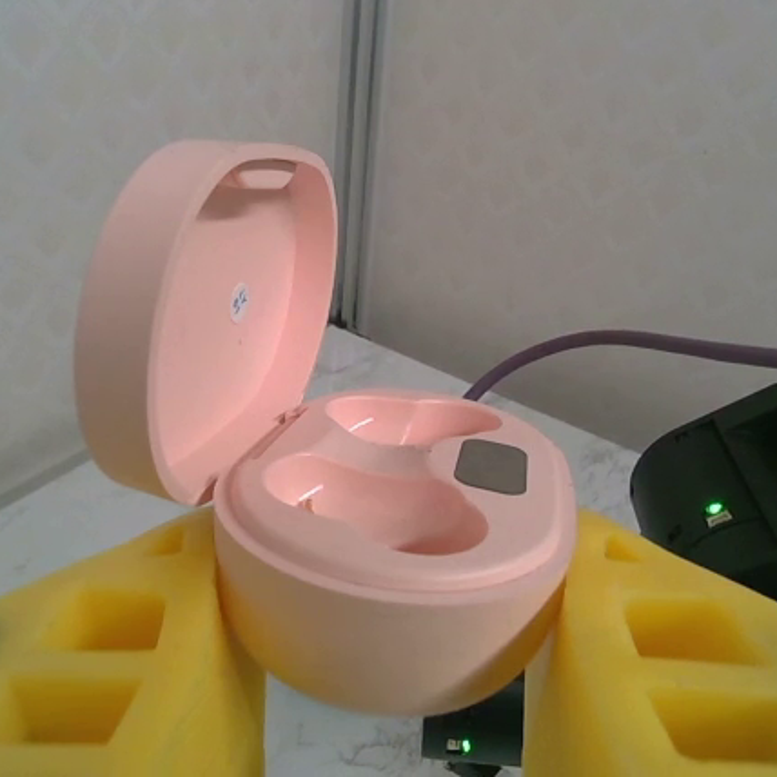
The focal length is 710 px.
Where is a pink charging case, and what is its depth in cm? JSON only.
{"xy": [396, 531], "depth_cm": 8.0}
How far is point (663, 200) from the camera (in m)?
0.658
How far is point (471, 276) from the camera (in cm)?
80.7
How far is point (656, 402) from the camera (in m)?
0.732
